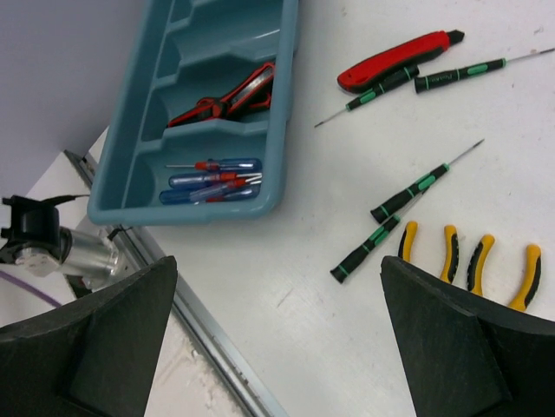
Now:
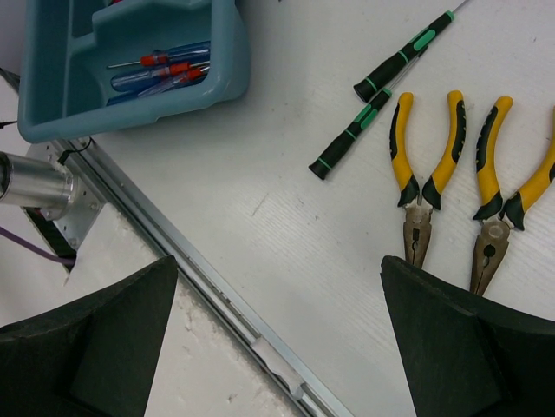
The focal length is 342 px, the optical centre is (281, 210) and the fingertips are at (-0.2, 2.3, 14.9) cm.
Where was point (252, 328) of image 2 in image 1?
[266, 411]
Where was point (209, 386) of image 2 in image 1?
out of view
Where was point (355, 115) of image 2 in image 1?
[370, 233]
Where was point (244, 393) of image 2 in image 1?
out of view
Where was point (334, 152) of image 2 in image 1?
[352, 262]
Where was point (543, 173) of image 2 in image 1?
[520, 299]
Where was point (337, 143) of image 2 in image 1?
[355, 255]
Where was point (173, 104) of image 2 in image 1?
[227, 213]
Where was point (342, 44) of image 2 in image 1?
[362, 175]
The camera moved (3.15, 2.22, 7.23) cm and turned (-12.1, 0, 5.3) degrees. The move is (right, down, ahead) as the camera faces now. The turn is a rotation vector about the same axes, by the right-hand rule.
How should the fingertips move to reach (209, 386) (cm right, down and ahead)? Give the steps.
Same point in image 1: out of view, so can't triangulate
Depth: about 35.0 cm
Right of the camera: about -7.5 cm
Down from the camera: about 18.1 cm
From the fingertips = (right, down, depth) - fingertips = (-7.5, 18.1, 35.0) - (-0.2, 2.3, 14.9) = (-7.3, 15.8, 20.1) cm
Between the fingers? no
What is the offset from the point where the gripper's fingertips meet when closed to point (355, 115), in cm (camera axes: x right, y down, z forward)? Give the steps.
Same point in image 1: (370, 233)
Lens distortion: small
Corrected for the turn = (370, 233) rotated by (12.1, 0, -5.3) degrees = (369, 152)
Disparity in y = 152 - 115 = 37 px
Pixels from centre = 152 - 210 = -58 px
Depth = (focal length * move down - pixels from centre * move ahead) / disparity = (342 * 2.22 - (-58) * 7.23) / 37 = (759.24 - (-419.34)) / 37 = 1178.58 / 37 = 31.9 cm
Right of the camera = (x - centre x) * depth / focal length = (355 - 281) * 31.9 / 342 = 6.9 cm
Down from the camera = (y - centre y) * depth / focal length = (115 - 210) * 31.9 / 342 = -8.9 cm
From the fingertips = (right, down, depth) - fingertips = (6.9, -8.9, 31.9) - (-0.2, 2.3, 14.9) = (7.1, -11.2, 17.0) cm
Between the fingers? no
